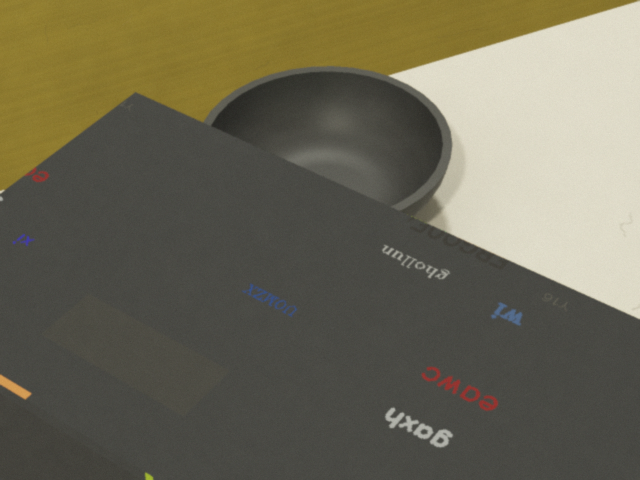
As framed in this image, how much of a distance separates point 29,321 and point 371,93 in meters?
0.281

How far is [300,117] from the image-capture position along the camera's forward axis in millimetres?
472

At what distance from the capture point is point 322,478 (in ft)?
0.584

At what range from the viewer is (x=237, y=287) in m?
0.204

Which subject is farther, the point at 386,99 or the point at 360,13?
the point at 360,13

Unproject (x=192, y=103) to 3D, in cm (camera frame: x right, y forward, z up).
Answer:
(-7.0, 76.8, 7.5)

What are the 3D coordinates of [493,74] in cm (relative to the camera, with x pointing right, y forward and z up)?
(6.3, 50.8, 6.0)

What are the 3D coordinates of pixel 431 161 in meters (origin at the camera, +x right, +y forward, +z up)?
(0.036, 0.447, 0.025)

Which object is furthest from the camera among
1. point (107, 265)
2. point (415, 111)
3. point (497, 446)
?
point (415, 111)

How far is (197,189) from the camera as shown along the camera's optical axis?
220 mm

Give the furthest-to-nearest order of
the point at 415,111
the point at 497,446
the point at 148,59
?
the point at 148,59 > the point at 415,111 > the point at 497,446

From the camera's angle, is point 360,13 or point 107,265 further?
point 360,13

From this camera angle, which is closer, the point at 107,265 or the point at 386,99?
the point at 107,265

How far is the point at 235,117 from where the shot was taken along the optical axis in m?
0.460

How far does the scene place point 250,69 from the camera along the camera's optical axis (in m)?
0.770

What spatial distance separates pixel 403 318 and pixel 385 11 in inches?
23.79

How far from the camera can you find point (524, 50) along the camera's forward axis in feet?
1.701

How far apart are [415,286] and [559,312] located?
0.068 feet

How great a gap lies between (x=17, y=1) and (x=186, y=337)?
519mm

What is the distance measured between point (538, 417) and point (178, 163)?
0.244 feet

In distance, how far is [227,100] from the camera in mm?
458

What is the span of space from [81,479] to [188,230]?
42 mm

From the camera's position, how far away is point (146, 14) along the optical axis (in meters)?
0.719
